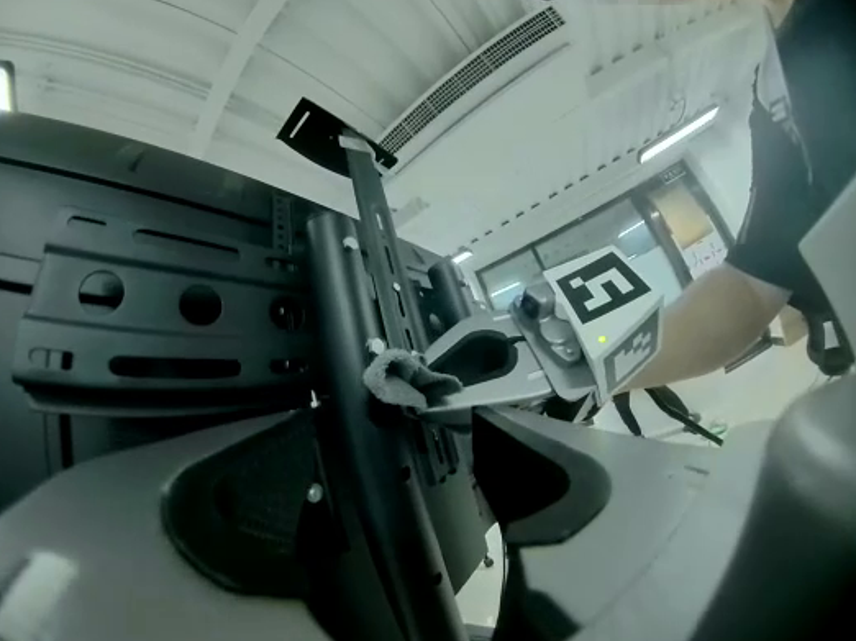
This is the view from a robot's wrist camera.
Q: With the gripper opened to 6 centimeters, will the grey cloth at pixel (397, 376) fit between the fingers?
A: Yes
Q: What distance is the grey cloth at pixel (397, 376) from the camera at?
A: Somewhere near 16.2 centimeters.
